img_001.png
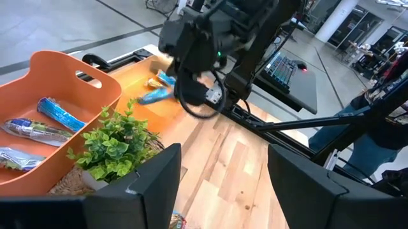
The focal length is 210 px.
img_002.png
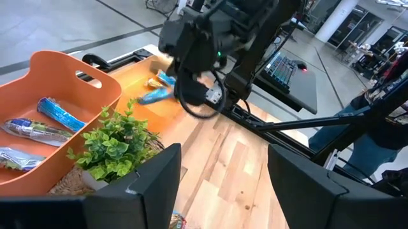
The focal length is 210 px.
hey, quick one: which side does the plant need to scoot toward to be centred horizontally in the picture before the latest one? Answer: Right
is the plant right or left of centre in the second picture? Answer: Left
